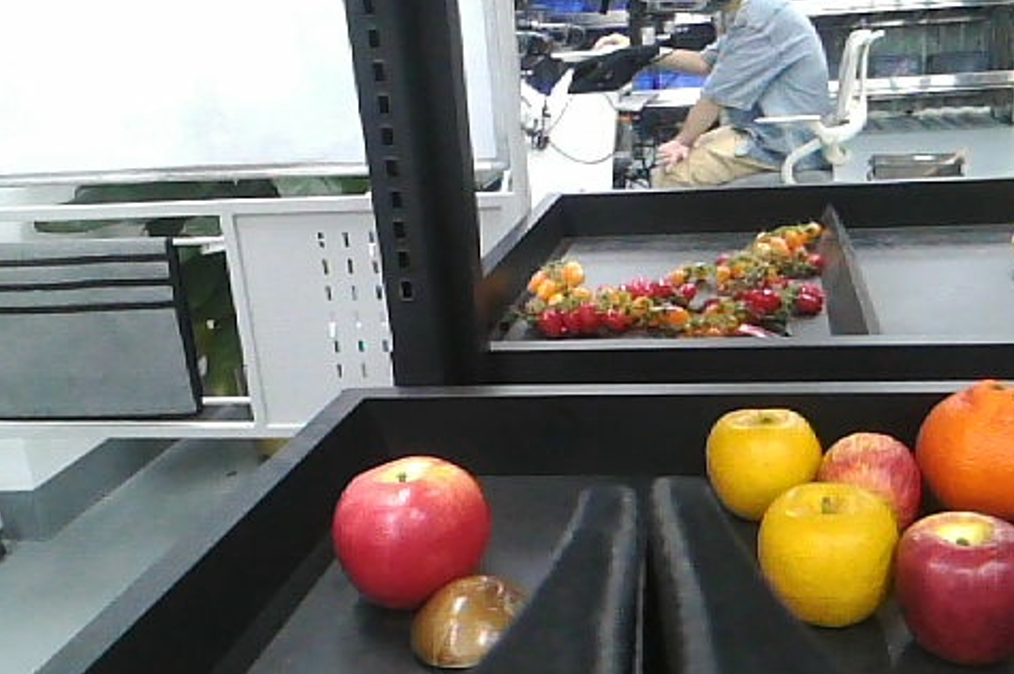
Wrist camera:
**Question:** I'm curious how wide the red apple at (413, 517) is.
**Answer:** Roughly 9.0 cm.

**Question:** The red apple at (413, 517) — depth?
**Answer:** Roughly 63.4 cm.

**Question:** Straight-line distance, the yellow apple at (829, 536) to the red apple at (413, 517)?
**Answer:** Roughly 24.6 cm.

